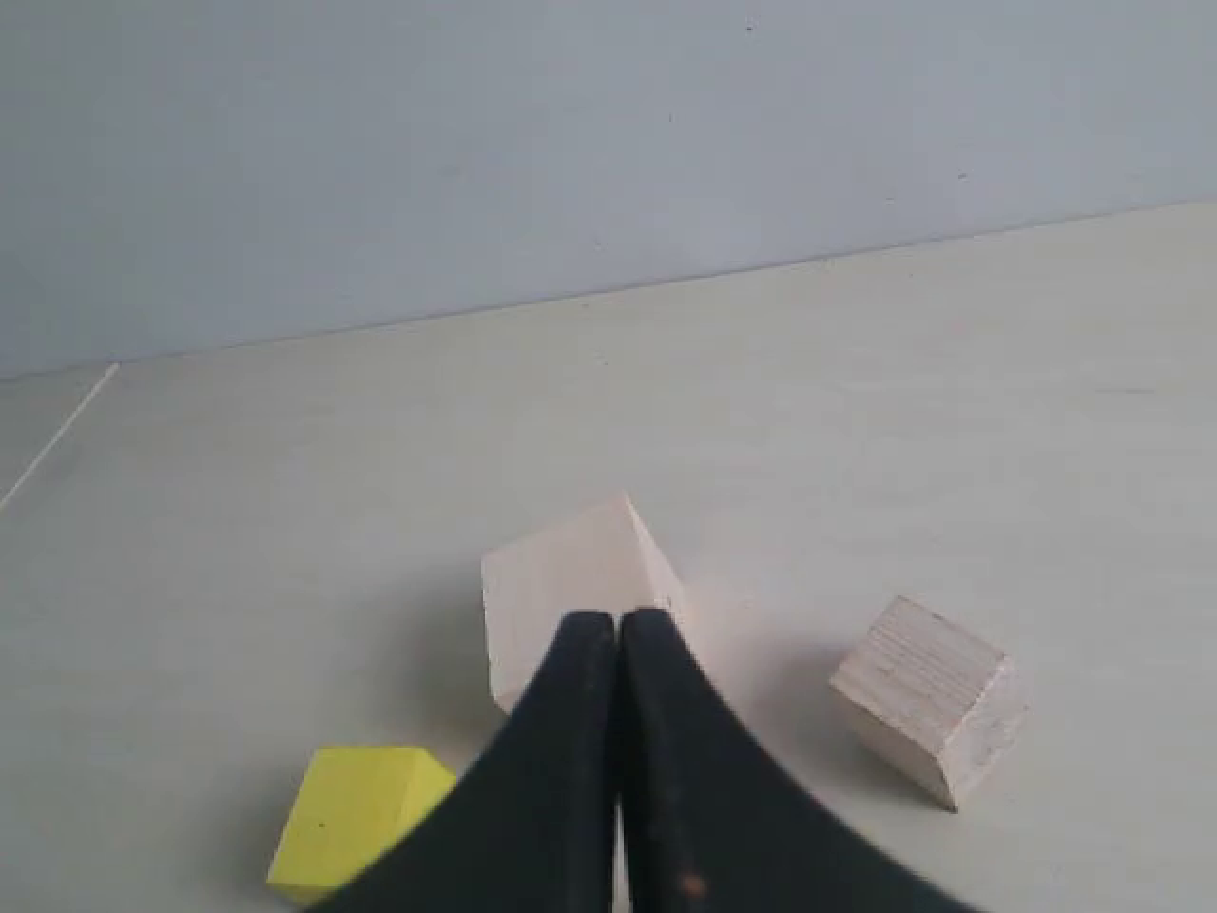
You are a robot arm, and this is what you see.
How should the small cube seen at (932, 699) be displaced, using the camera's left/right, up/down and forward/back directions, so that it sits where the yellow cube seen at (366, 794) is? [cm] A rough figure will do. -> 23 cm left / 6 cm down / 7 cm forward
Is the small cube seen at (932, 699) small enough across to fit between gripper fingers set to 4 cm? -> Nope
